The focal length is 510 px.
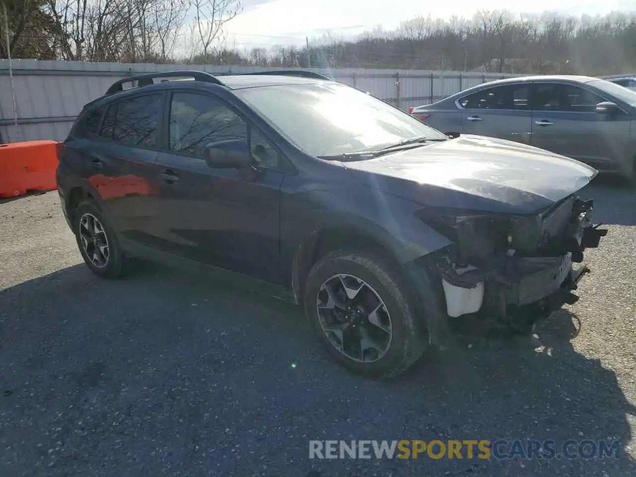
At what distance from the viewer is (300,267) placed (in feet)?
10.5

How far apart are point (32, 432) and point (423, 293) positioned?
87.6 inches

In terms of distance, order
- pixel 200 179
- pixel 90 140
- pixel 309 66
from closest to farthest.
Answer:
pixel 200 179
pixel 90 140
pixel 309 66

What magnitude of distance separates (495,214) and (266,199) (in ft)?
4.60

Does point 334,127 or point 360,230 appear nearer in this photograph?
point 360,230

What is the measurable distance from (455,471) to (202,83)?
3.05m

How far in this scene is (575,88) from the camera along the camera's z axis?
23.8 ft

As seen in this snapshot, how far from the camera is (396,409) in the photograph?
2.75m

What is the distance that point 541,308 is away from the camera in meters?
2.83

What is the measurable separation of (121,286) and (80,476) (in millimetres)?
2495

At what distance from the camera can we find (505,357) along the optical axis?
318 cm

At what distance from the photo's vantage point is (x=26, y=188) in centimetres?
913

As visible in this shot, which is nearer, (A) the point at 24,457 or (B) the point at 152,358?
(A) the point at 24,457

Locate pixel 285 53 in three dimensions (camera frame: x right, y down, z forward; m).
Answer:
(-1.54, -8.84, 24.28)

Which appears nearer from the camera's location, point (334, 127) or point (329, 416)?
point (329, 416)

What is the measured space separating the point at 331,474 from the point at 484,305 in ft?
3.79

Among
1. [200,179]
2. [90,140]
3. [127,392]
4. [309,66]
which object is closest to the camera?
[127,392]

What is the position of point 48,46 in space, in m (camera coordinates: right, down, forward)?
(-9.17, -6.51, 17.23)

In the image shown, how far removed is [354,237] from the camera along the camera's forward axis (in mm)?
3004

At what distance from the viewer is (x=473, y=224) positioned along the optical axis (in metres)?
2.65

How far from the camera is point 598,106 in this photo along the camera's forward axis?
22.6ft

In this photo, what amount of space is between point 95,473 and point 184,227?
1.87 meters

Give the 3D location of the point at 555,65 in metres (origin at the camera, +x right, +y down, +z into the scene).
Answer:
(24.13, -17.56, 51.56)
